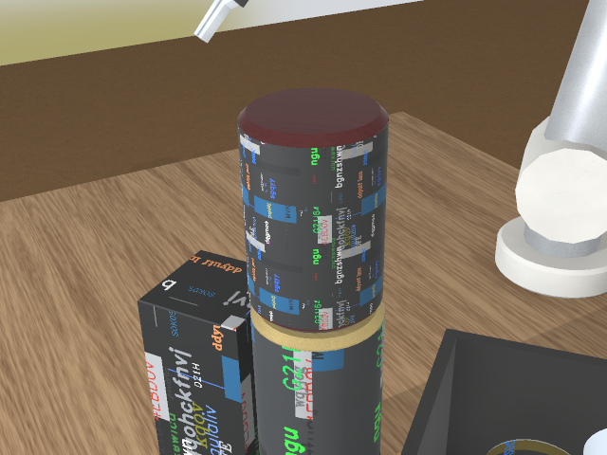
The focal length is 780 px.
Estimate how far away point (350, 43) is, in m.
4.721
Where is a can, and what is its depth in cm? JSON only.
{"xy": [314, 206], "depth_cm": 36.2}
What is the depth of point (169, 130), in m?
3.502
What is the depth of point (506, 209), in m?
0.994
